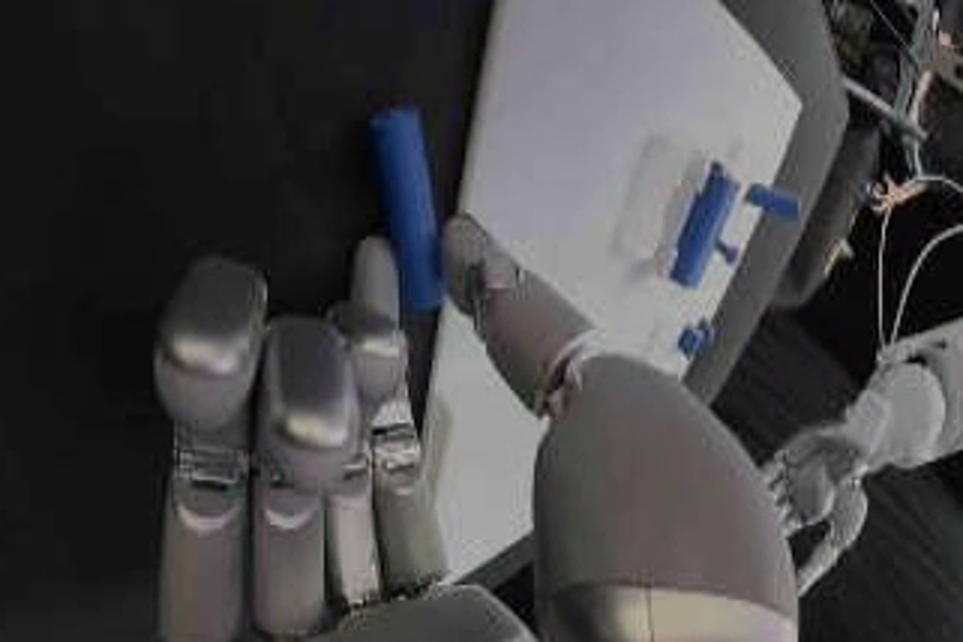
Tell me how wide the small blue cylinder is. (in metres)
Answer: 0.016 meters
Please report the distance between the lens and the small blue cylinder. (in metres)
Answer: The depth is 0.117 meters.
